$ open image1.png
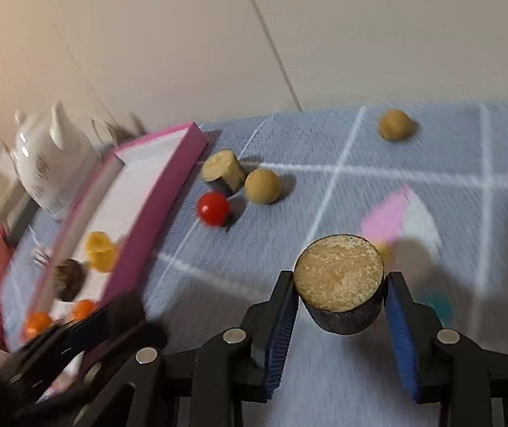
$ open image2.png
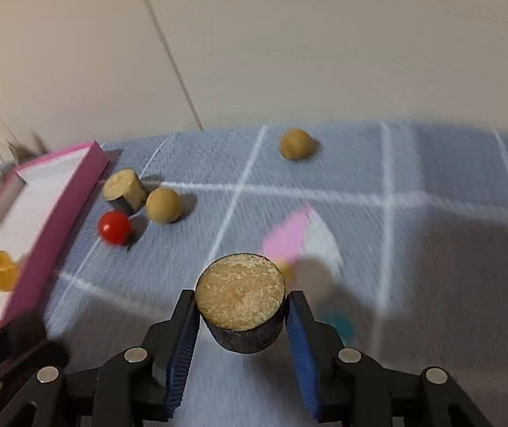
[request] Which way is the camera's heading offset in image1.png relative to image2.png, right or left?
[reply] left
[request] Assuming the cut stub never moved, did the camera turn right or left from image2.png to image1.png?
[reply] left
